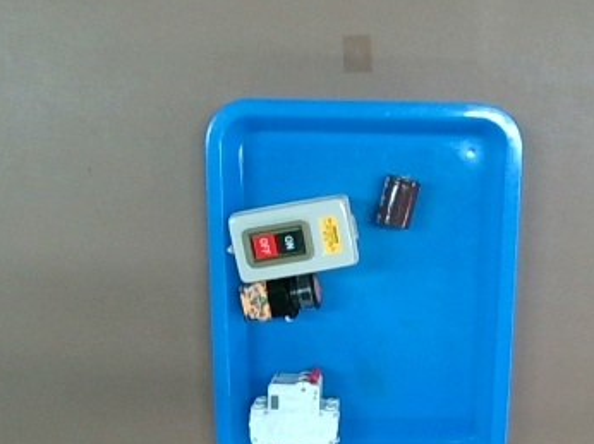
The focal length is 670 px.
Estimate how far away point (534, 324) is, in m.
0.61
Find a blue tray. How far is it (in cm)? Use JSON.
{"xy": [409, 335], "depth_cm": 61.4}
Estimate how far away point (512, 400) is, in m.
0.63
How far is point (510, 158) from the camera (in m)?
0.56
